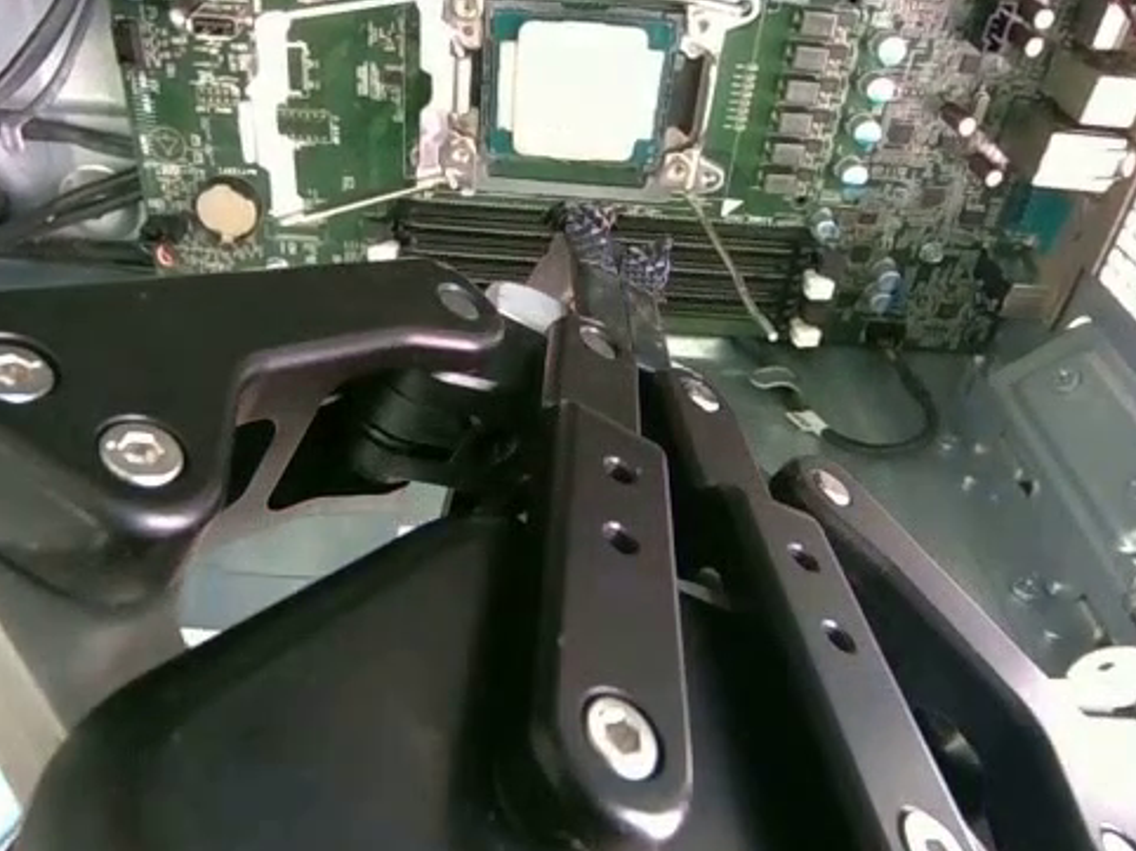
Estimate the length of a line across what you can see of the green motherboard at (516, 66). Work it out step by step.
Physical size ~ 28.5 cm
Endpoints: (123, 66), (1047, 66)
Size in pixels = 1047 - 123 = 924 px
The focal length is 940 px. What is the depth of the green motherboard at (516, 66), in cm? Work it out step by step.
Distance from the camera = focal length * physical size / size in pixels = 940 * 28.5 / 924 = 29.0 cm
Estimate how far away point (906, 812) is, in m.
0.07
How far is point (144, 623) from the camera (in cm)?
7.1
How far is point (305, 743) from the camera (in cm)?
6.0
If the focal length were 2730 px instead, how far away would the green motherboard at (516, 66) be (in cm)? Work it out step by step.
Distance from the camera = focal length * physical size / size in pixels = 2730 * 28.5 / 924 = 84.2 cm
